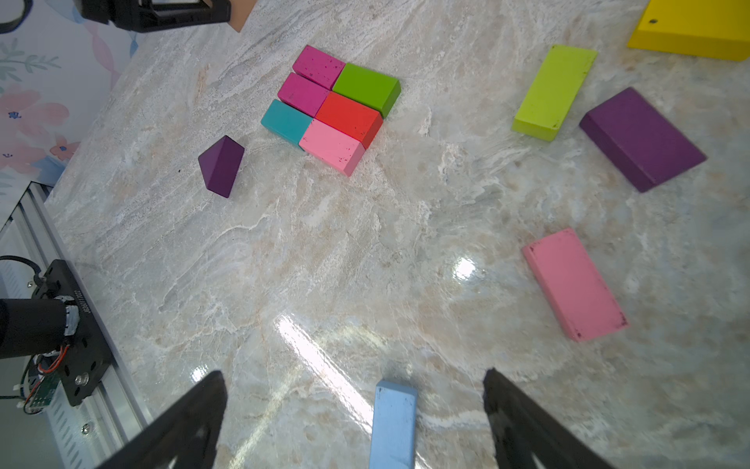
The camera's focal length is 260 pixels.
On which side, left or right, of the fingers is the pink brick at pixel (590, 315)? right
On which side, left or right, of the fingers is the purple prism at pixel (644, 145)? right
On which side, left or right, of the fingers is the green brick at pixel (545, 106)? right
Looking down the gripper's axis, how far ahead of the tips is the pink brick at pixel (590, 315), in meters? 0.059 meters
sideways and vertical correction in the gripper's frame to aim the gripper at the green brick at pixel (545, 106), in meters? 0.132 meters right and 0.080 meters up
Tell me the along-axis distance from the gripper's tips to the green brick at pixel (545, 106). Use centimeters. 14.5 centimeters
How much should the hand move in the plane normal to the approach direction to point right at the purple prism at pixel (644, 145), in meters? 0.178 meters right and 0.061 meters up
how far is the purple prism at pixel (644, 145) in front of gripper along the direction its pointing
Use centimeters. 10.9 centimeters
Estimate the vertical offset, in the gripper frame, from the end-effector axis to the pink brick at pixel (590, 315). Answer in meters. 0.022 meters down
